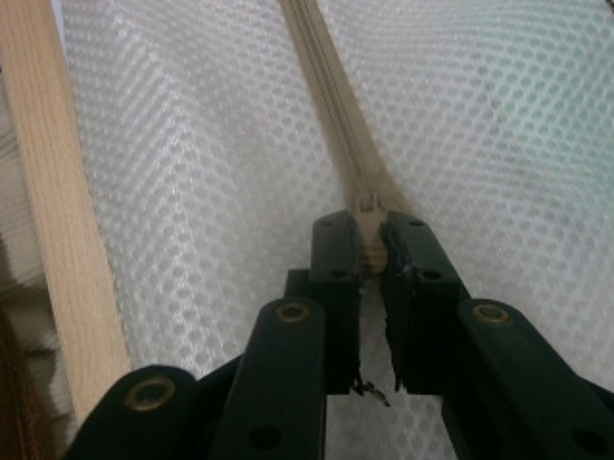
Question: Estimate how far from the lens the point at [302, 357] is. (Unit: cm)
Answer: About 6.1 cm.

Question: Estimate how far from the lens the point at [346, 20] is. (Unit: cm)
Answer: About 14.5 cm.

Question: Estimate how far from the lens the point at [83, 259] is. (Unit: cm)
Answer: About 13.4 cm.

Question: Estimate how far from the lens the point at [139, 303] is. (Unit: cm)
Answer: About 12.2 cm.

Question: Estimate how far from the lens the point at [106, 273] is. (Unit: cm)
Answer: About 13.3 cm.

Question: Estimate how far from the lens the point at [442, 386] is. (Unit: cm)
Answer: About 7.6 cm.

